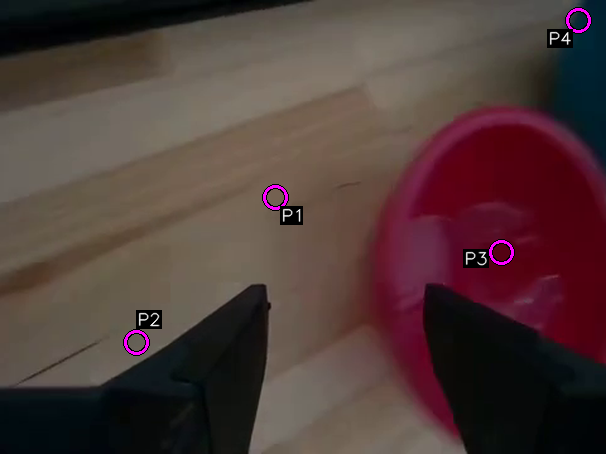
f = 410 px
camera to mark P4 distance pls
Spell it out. One hundred eighty millimetres
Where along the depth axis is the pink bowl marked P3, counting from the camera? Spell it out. One hundred seventy-one millimetres
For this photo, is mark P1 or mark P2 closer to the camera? Mark P2
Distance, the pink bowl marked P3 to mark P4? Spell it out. One hundred twelve millimetres
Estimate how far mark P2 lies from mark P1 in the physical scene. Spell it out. Seventy millimetres
